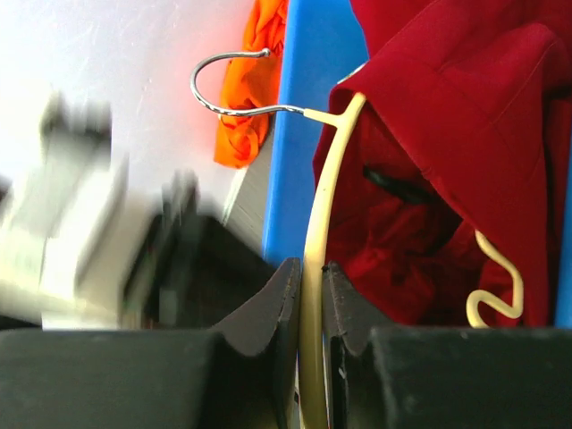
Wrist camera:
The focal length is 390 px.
Query: Please report the distance between the lens and the metal hook located at column 193, row 84. Answer in a sentence.
Result: It's roughly 66.0 centimeters from the lens.
Query: The metal hook located at column 193, row 84 and pixel column 38, row 298: distance? Answer in a sentence.
Result: I get 58.3 centimeters.
Query: Pixel column 9, row 63 or pixel column 319, row 64: which one is nearer the camera? Answer in a sentence.
Result: The closer one is pixel column 319, row 64.
Query: Depth ordering question: pixel column 199, row 303 in front of pixel column 38, row 298 relative to the camera?
Result: No
